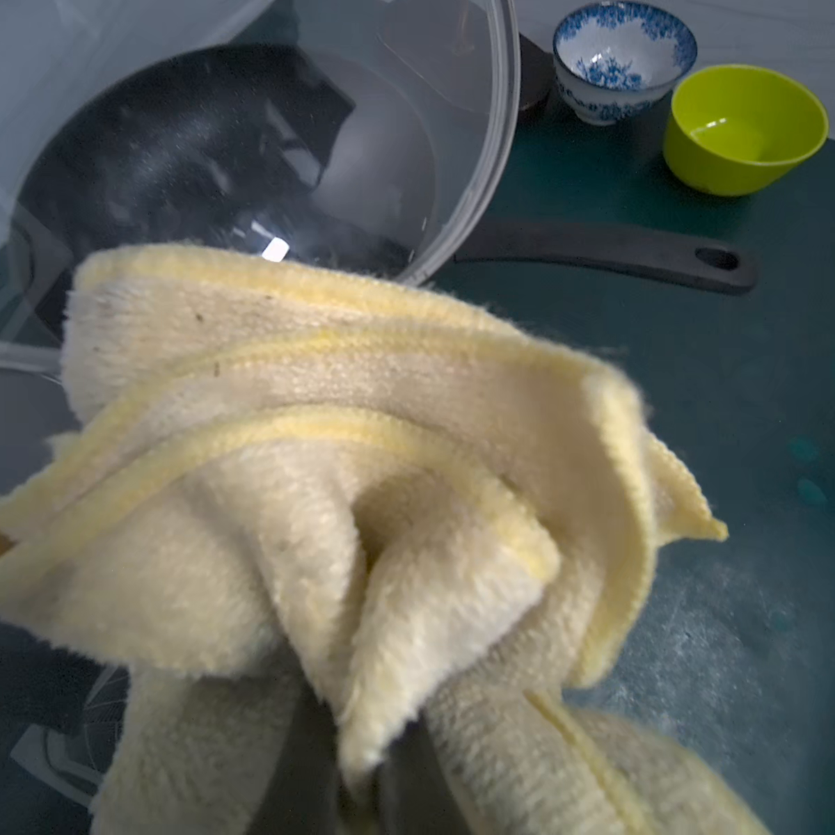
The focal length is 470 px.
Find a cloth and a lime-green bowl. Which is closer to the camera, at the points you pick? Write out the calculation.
Cloth: pixel (346, 470), depth ≈ 7.4 cm
Lime-green bowl: pixel (742, 131), depth ≈ 38.9 cm
Compare the depths: 7.4 < 38.9
Closer: cloth
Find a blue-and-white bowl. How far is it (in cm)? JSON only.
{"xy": [624, 58], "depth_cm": 41.5}
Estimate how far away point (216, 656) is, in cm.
7.5
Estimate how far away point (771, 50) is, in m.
0.425
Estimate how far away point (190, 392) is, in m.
0.072
